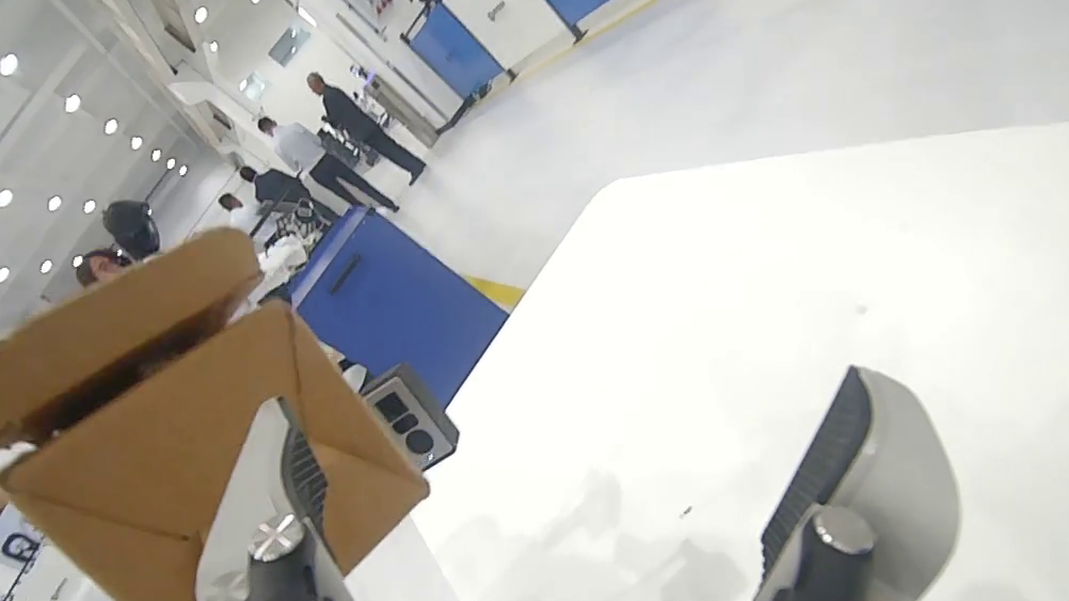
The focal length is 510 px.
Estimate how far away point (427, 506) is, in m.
0.675
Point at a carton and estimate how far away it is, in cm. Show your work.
Position in the image: (133, 391)
Edges: (52, 541), (320, 344)
Span in the image = √((320 - 52)² + (541 - 344)²) = 333 px
Real span ≈ 8.8 cm
Depth = focal length · real span / span in the image = 510 · 8.8 / 333 = 13.5 cm
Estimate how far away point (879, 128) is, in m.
1.421
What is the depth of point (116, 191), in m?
5.734
